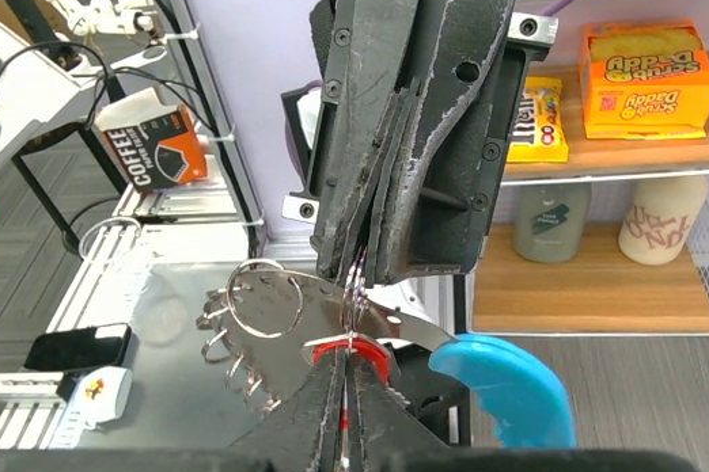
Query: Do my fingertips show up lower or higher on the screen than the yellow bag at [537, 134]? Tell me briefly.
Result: The fingertips are lower in the photo.
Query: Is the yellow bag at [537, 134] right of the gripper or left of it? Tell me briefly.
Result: Right!
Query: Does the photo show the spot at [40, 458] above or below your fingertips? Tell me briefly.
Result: The spot at [40, 458] appears below the fingertips in the photo.
